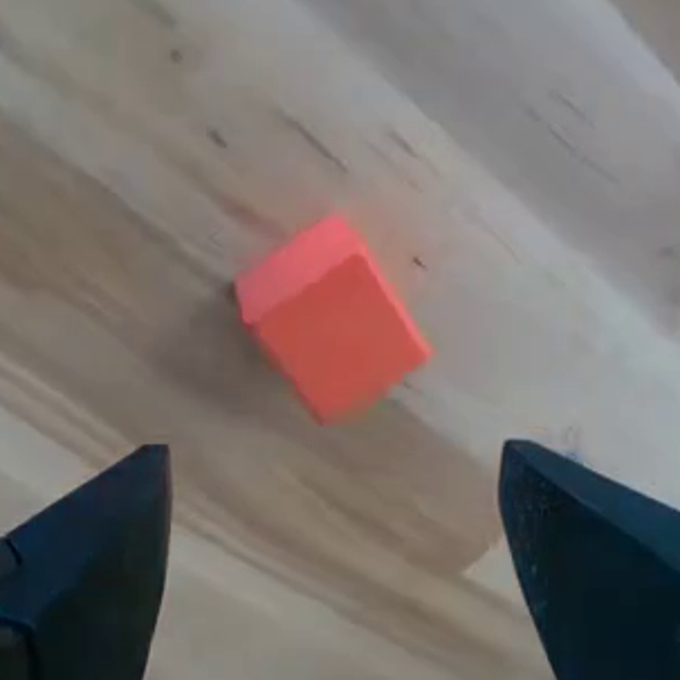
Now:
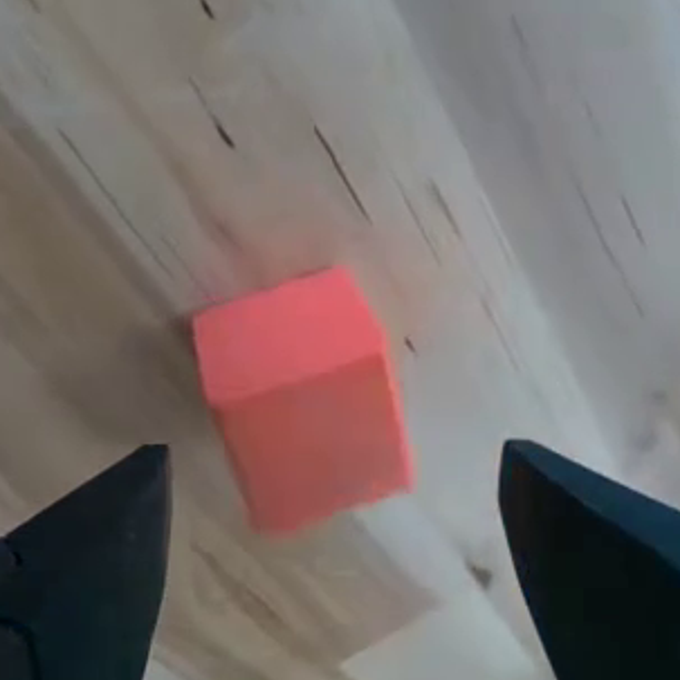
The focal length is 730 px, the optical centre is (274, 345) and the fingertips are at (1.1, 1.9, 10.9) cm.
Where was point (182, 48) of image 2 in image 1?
[169, 87]
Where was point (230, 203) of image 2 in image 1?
[238, 188]
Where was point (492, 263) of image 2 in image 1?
[464, 177]
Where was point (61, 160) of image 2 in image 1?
[112, 191]
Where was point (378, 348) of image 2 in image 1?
[357, 251]
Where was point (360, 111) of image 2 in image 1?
[310, 90]
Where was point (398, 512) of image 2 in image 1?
[447, 399]
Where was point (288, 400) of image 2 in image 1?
[301, 310]
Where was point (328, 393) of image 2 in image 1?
[334, 301]
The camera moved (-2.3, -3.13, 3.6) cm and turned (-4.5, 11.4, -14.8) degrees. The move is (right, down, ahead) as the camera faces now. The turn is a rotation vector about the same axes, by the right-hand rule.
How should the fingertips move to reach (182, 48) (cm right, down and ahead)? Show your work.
Same point in image 1: (169, 87)
Lens distortion: small
Without the rotation = (169, 87) rotated by (4.5, -11.4, 14.8) degrees = (94, -31)
Shift in x = 94 - 182 = -88 px
Pixels from centre = 94 - 274 = -180 px
Depth = (focal length * move right - pixels from centre * move ahead) / shift = (730 * (-2.3) - (-180) * 3.6) / (-88) = (-1679 - (-648)) / (-88) = -1031 / (-88) = 11.7 cm
Right of the camera = (x - centre x) * depth / focal length = (182 - 274) * 11.7 / 730 = -1.5 cm
Down from the camera = (y - centre y) * depth / focal length = (48 - 345) * 11.7 / 730 = -4.8 cm
From the fingertips = (right, down, depth) - fingertips = (-1.5, -4.8, 11.7) - (1.1, 1.9, 10.9) = (-2.6, -6.7, 0.8) cm
Between the fingers? no
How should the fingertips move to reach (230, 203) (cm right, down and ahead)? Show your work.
Same point in image 1: (238, 188)
Lens distortion: small
Without the rotation = (238, 188) rotated by (4.5, -11.4, 14.8) degrees = (140, 99)
Shift in y = 99 - 203 = -104 px
Pixels from centre = 99 - 345 = -246 px
Depth = (focal length * move down - pixels from centre * move ahead) / shift = (730 * (-3.13) - (-246) * 3.6) / (-104) = (-2284.9 - (-885.6)) / (-104) = -1399.3 / (-104) = 13.5 cm
Right of the camera = (x - centre x) * depth / focal length = (230 - 274) * 13.5 / 730 = -0.8 cm
Down from the camera = (y - centre y) * depth / focal length = (203 - 345) * 13.5 / 730 = -2.6 cm
From the fingertips = (right, down, depth) - fingertips = (-0.8, -2.6, 13.5) - (1.1, 1.9, 10.9) = (-1.9, -4.5, 2.6) cm
Between the fingers? no
